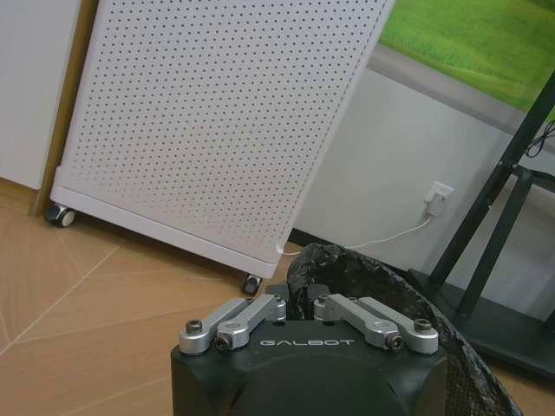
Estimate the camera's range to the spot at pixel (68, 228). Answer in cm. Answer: 81.5cm
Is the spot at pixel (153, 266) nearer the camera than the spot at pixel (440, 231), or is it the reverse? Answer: the spot at pixel (153, 266)
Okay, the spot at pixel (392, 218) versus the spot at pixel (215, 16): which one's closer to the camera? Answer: the spot at pixel (215, 16)
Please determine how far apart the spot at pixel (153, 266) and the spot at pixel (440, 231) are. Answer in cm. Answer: 108.2cm
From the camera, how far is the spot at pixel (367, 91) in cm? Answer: 118.6cm
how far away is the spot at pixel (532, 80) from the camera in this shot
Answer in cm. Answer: 118.1cm
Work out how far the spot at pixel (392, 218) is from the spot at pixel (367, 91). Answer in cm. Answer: 48.7cm
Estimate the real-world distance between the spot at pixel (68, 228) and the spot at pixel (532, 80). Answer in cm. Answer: 152.3cm
